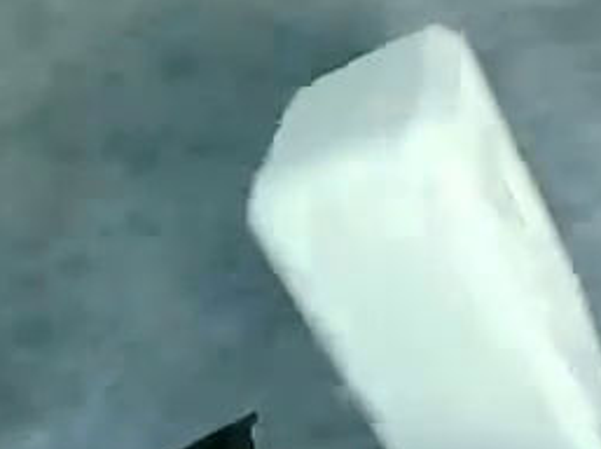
1. More than 80 mm between the camera and the spot at pixel (394, 190)?
yes
2. Distance, the spot at pixel (405, 349) to the spot at pixel (433, 403)? Reply in plain English.
Roughly 7 mm in a straight line.
3. Can you tell how far the spot at pixel (66, 66) is from the camera? Reply in plain English.
Approximately 126 mm.
4. Estimate how far from the lens the spot at pixel (555, 162) is. Reply in plain English.
About 125 mm.
5. Depth to the spot at pixel (220, 47), please. Reply in plain English.
124 mm from the camera.
6. Estimate the distance between the camera and the spot at pixel (433, 403). Reply in plain English.
Depth: 109 mm.
7. Looking at this photo, what's the depth of the spot at pixel (405, 349)? Reply in plain English.
About 106 mm from the camera.
8. distance camera the spot at pixel (136, 1)
Reply in plain English.
I'd estimate 124 mm.
